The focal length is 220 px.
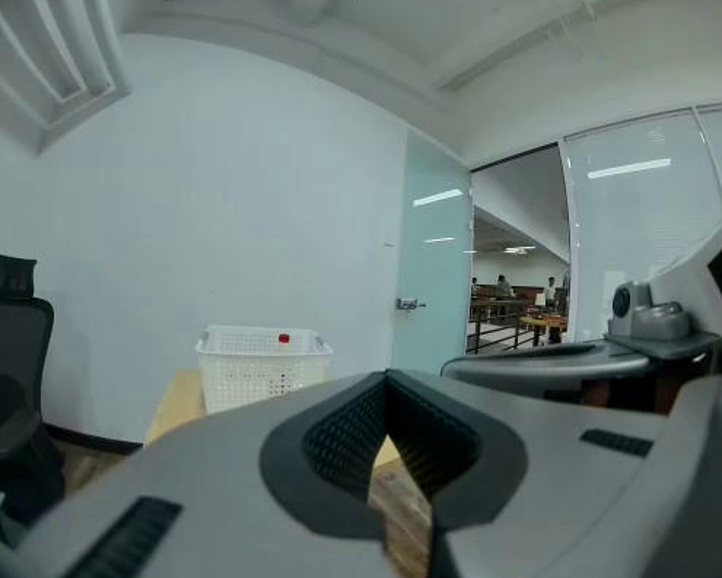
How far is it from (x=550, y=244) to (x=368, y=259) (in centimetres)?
423.4

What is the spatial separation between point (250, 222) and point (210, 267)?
30.1 cm

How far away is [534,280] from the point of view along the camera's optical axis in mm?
3756

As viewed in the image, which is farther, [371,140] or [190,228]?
[371,140]

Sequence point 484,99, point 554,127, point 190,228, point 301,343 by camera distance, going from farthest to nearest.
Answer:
point 484,99
point 554,127
point 190,228
point 301,343

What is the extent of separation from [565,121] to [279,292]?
244.8cm

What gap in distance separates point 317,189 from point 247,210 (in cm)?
41.7

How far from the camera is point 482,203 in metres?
2.271

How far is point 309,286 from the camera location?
1259 mm

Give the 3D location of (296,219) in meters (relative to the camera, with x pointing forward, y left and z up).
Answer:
(1.176, 0.364, 0.381)

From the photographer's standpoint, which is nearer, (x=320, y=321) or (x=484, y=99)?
(x=320, y=321)

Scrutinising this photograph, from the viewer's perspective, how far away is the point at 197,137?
2.776ft

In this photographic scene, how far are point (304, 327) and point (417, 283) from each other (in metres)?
0.842

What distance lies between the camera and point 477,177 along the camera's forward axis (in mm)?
2157

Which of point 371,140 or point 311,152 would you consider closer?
point 311,152

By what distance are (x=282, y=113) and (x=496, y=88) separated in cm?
215.5

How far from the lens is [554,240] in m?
3.471

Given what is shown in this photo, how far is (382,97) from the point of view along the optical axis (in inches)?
58.45

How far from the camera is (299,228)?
119.2 cm

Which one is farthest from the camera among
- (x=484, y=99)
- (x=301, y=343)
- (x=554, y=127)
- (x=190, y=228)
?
(x=484, y=99)

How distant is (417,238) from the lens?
5.063 ft

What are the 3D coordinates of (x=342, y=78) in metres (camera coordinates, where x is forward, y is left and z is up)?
(1.280, 0.191, 1.638)

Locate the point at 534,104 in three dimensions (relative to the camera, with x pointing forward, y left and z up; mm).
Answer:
(1185, -1514, 1603)
